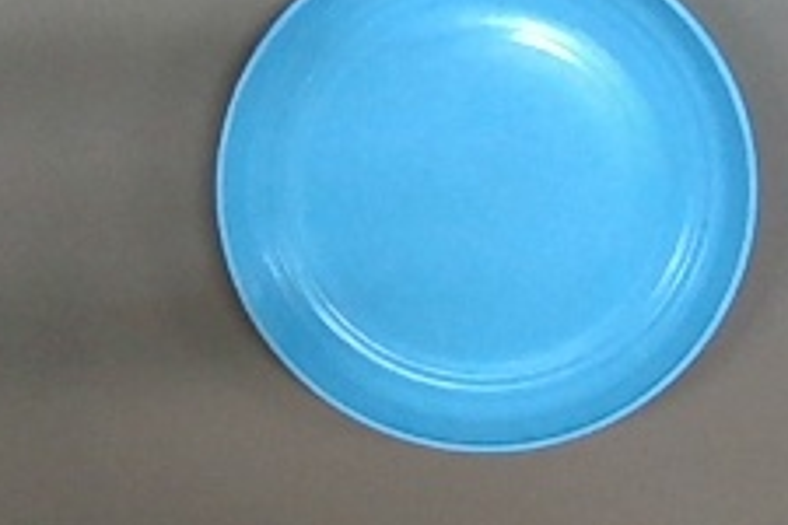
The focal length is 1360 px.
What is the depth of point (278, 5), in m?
0.503
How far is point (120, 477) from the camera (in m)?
0.545
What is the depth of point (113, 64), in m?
0.508
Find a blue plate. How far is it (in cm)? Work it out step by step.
Pixel: (492, 180)
Edge pixels: (218, 189), (754, 189)
Apparent size = 754 - 218 = 536 px
Physical size ≈ 19.6 cm
Distance = focal length * physical size / apparent size = 1360 * 19.6 / 536 = 49.7 cm
